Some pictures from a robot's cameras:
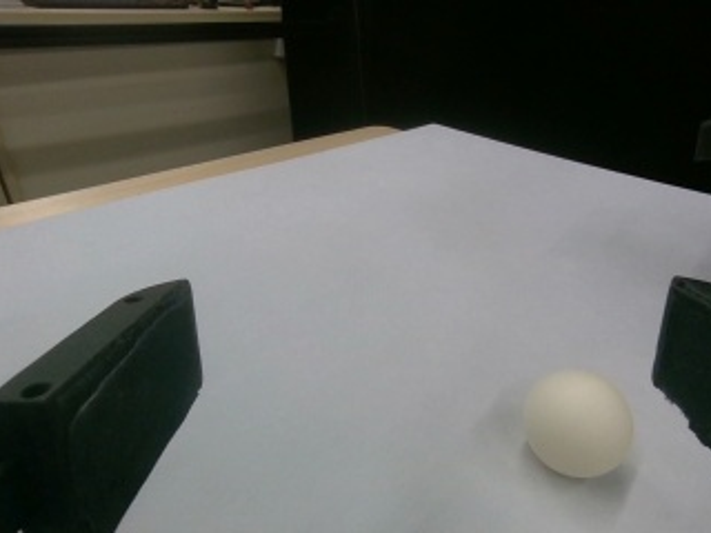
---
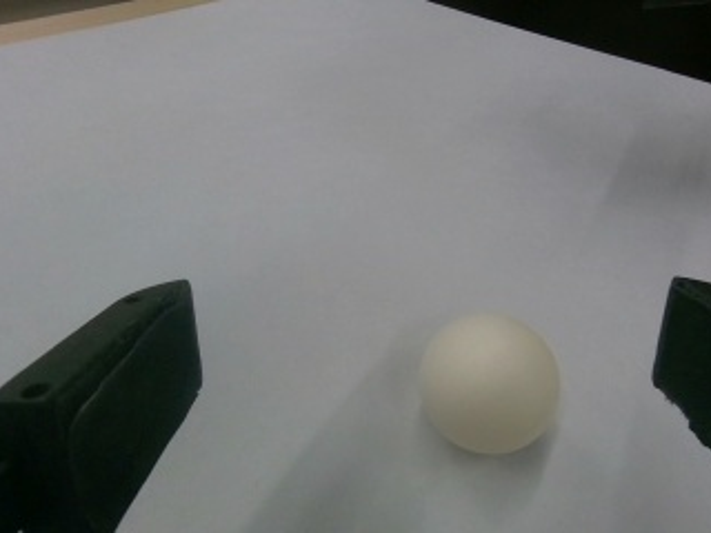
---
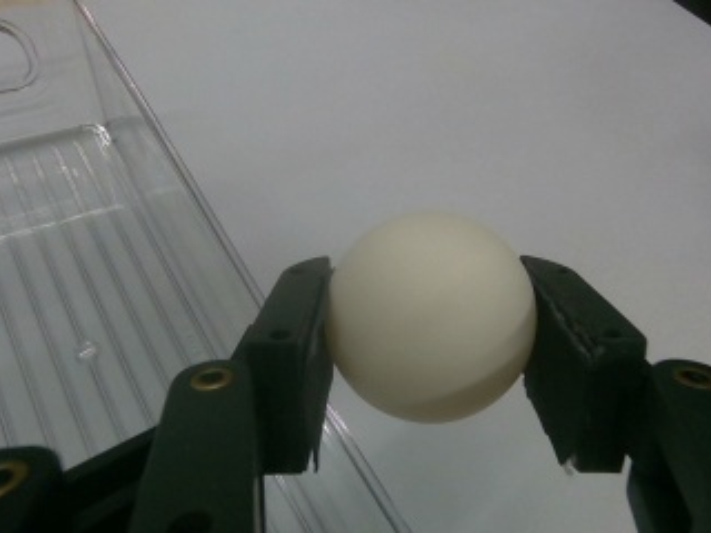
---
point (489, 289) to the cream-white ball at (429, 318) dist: 0.010m
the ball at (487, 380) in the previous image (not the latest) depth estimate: 0.129m
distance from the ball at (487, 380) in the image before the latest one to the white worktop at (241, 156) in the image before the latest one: 0.182m
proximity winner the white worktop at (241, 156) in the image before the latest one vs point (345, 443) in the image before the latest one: point (345, 443) in the image before the latest one
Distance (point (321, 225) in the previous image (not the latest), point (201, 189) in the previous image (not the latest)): 0.062m
